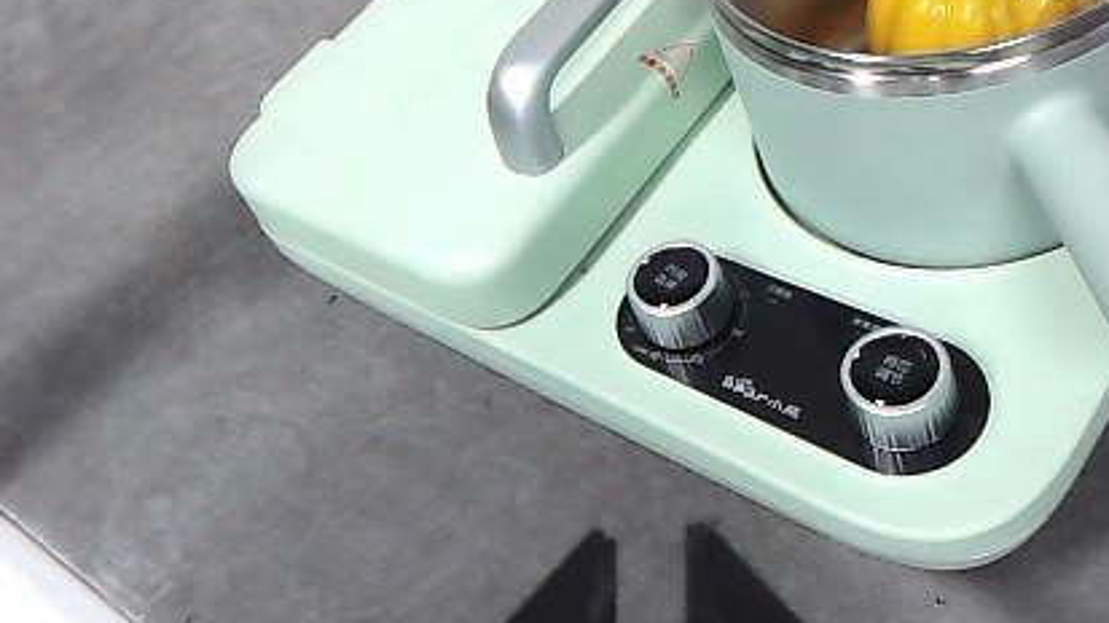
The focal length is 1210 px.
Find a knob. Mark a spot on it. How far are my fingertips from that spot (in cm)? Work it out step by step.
Where the fingertips would meet: at (654, 571), depth ≈ 12.3 cm
Knob: at (900, 385), depth ≈ 35.9 cm
Ahead = object depth - fingertip depth = 35.9 - 12.3 = 23.6 cm
Right of the fingertips ≈ 7.5 cm
Down from the fingertips ≈ 0.1 cm
Total distance = sqrt(ahead^2 + right^2 + down^2) = sqrt(23.6^2 + 7.5^2 + 0.1^2) = 24.8 cm
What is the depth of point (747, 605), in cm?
10.3
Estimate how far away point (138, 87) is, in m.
0.712
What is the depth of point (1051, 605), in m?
0.378
